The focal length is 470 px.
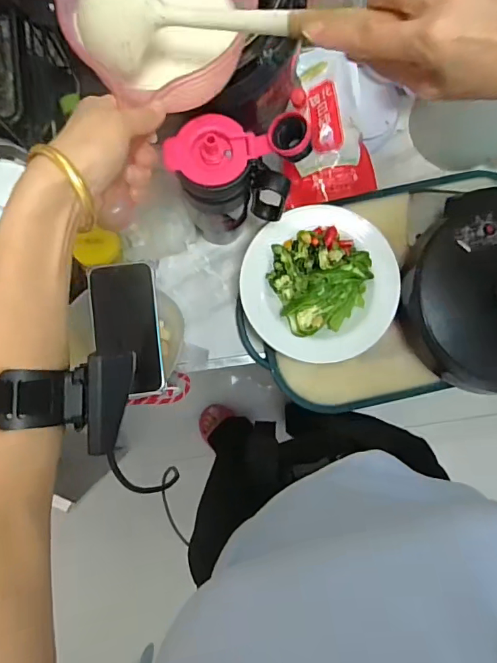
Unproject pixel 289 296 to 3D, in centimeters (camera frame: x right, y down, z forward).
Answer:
(5.7, -4.9, 65.2)

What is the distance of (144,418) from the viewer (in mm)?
1350

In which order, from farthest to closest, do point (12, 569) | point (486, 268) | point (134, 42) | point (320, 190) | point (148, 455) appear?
1. point (148, 455)
2. point (320, 190)
3. point (486, 268)
4. point (134, 42)
5. point (12, 569)

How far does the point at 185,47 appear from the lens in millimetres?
486

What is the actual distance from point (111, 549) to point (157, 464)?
41.8 cm

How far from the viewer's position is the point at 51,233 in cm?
30.0

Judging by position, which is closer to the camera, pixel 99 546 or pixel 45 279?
pixel 45 279

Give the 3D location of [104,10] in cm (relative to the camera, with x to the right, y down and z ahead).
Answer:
(-11.5, -25.6, 37.3)

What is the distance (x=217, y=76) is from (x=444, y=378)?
1.544ft

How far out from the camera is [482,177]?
72.0cm

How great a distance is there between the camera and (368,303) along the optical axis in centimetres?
65.0

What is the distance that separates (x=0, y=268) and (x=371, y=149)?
585mm

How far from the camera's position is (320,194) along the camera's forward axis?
674 mm

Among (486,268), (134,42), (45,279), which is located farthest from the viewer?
(486,268)

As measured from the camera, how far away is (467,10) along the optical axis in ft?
0.870

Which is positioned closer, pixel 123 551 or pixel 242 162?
pixel 242 162

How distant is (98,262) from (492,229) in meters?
0.502

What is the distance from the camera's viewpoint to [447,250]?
1.979ft

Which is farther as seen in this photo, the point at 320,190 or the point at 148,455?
the point at 148,455

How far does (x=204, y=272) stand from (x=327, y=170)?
0.755ft

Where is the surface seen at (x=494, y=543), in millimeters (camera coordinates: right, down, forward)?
(116, 99, 219)

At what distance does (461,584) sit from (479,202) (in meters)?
0.534

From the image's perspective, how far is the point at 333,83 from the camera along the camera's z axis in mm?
645
